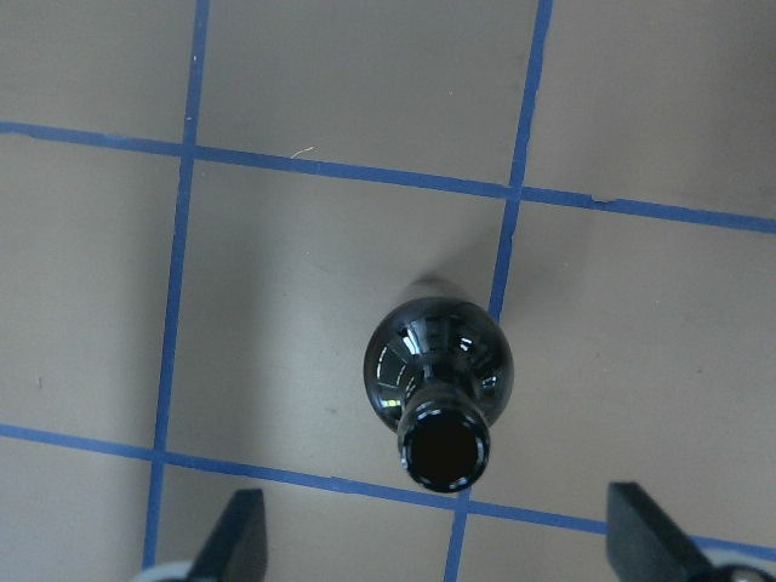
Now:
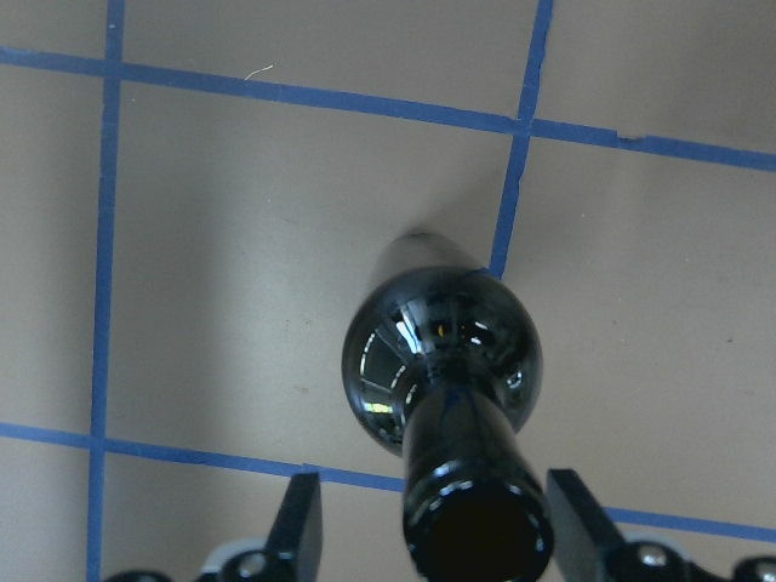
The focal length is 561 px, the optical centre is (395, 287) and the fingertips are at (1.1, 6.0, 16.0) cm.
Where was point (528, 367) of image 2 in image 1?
[501, 373]
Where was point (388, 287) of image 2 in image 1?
[397, 312]
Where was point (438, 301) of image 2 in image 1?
[434, 320]
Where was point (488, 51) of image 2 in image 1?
[484, 134]
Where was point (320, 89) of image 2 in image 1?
[351, 165]
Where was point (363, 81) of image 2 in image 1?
[385, 159]
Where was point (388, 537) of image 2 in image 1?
[404, 545]
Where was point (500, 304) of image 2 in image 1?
[482, 326]
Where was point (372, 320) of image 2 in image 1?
[385, 337]
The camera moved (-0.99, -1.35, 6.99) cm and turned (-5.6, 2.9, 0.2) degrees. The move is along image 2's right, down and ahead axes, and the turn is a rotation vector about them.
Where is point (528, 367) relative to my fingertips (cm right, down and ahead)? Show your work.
Match in image 1: (501, 373)
Lens distortion: small
Corrected for the turn = (501, 373) rotated by (5.6, -2.9, -0.2) degrees = (471, 317)
Disparity in x = 471 - 528 = -57 px
Pixels from centre = 471 - 395 = 76 px
Depth = (focal length · move right - pixels from centre · move ahead) / disparity = (561 · (-0.99) - 76 · 6.99) / (-57) = (-555.39 - 531.24) / (-57) = -1086.63 / (-57) = 19.1 cm
Right of the camera = (x - centre x) · depth / focal length = (528 - 395) · 19.1 / 561 = 4.5 cm
Down from the camera = (y - centre y) · depth / focal length = (367 - 287) · 19.1 / 561 = 2.7 cm
From the fingertips = (right, down, depth) - fingertips = (4.5, 2.7, 19.1) - (1.1, 6.0, 16.0) = (3.4, -3.3, 3.1) cm
Is that point where the fingertips would close? no
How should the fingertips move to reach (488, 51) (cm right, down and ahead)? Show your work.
Match in image 1: (484, 134)
Lens distortion: small
Corrected for the turn = (484, 134) rotated by (5.6, -2.9, -0.2) degrees = (457, 74)
Disparity in x = 457 - 488 = -31 px
Pixels from centre = 457 - 395 = 62 px
Depth = (focal length · move right - pixels from centre · move ahead) / disparity = (561 · (-0.99) - 62 · 6.99) / (-31) = (-555.39 - 433.38) / (-31) = -988.77 / (-31) = 31.9 cm
Right of the camera = (x - centre x) · depth / focal length = (488 - 395) · 31.9 / 561 = 5.3 cm
Down from the camera = (y - centre y) · depth / focal length = (51 - 287) · 31.9 / 561 = -13.4 cm
From the fingertips = (right, down, depth) - fingertips = (5.3, -13.4, 31.9) - (1.1, 6.0, 16.0) = (4.2, -19.4, 15.9) cm
Is that point where the fingertips would close? no
